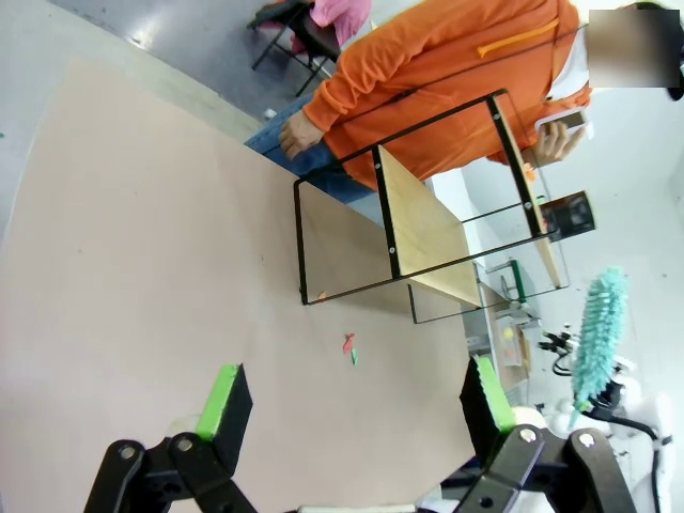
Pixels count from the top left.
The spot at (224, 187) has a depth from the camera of 49 cm.
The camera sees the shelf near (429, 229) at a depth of 63 cm.
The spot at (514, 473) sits 8 cm from the camera.
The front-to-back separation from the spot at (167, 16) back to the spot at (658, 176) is 138 cm.
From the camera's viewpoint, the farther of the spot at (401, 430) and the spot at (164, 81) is the spot at (164, 81).
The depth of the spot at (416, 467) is 71 cm.
